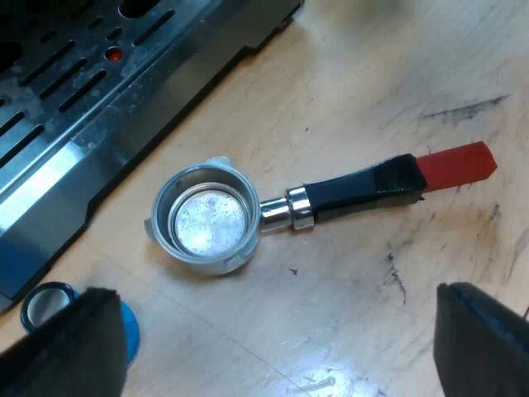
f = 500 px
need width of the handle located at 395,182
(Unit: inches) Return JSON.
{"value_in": 0.9}
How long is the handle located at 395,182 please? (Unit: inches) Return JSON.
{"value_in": 2.7}
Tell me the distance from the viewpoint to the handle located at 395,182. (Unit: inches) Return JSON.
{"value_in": 11.7}
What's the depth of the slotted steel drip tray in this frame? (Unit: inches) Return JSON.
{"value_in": 11.5}
